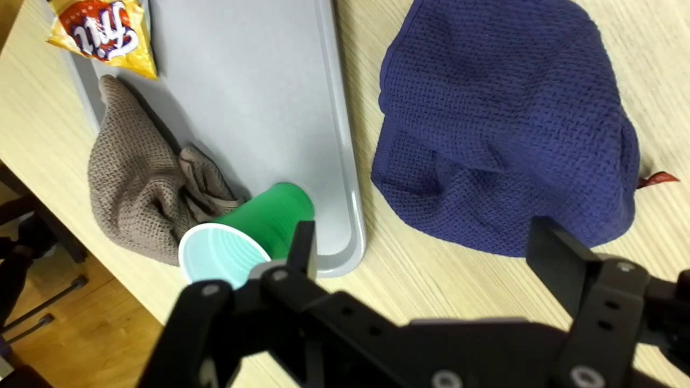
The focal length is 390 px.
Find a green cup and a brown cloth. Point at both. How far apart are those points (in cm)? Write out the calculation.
Green cup: at (230, 246), depth ~ 37.8 cm
Brown cloth: at (161, 192), depth ~ 38.4 cm
Difference in the image plane ~ 8.6 cm
Depth difference = 38.4 - 37.8 = 0.6 cm
Straight-line distance = sqrt(difference in the image plane**2 + depth difference**2) = sqrt(8.6**2 + 0.6**2) = 8.6 cm
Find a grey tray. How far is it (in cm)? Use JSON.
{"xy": [245, 97], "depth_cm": 38.3}
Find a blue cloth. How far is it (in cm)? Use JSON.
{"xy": [506, 149], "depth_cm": 25.5}
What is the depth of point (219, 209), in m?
0.426
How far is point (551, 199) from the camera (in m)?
0.273
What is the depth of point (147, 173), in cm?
40.3
